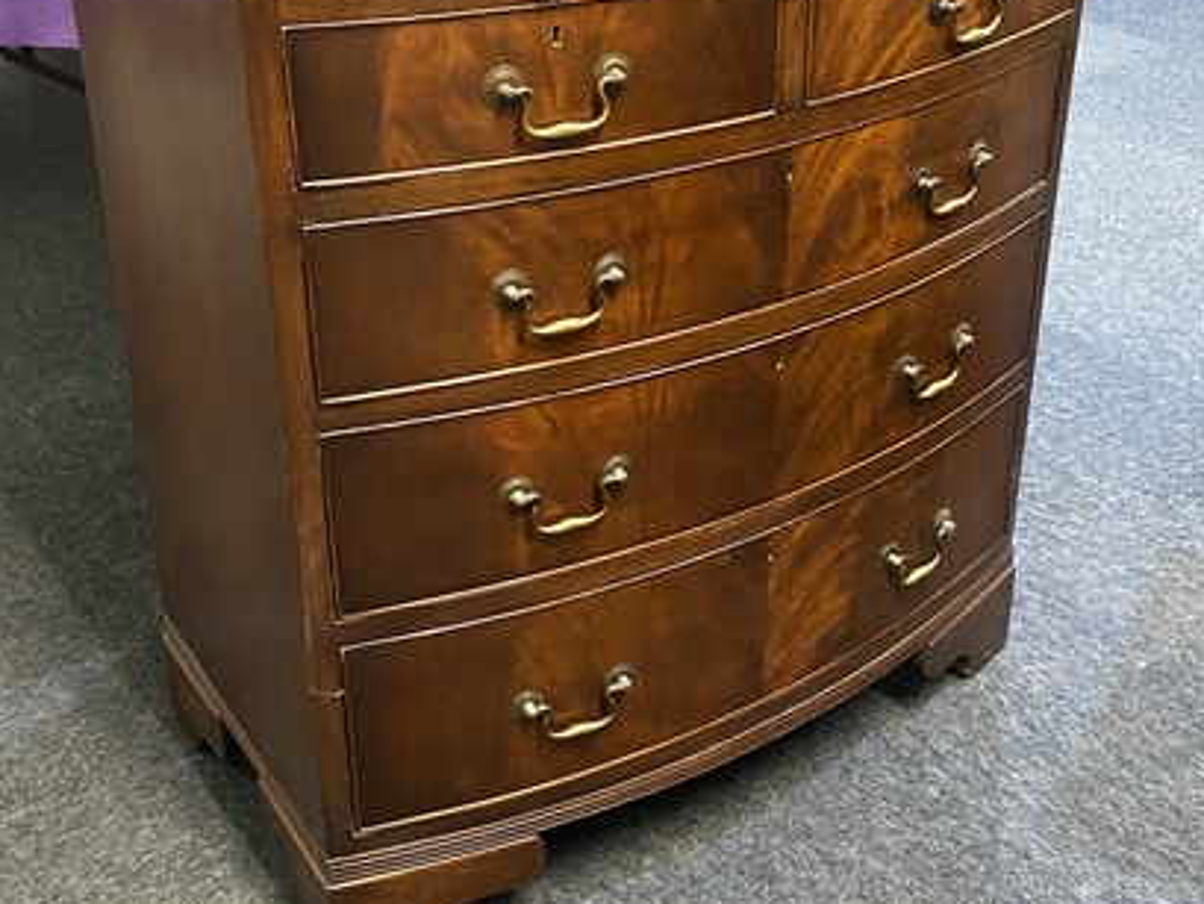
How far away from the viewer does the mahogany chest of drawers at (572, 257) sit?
1.77m
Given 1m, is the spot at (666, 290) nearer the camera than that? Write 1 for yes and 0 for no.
0
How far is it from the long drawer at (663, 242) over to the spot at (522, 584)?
0.29m
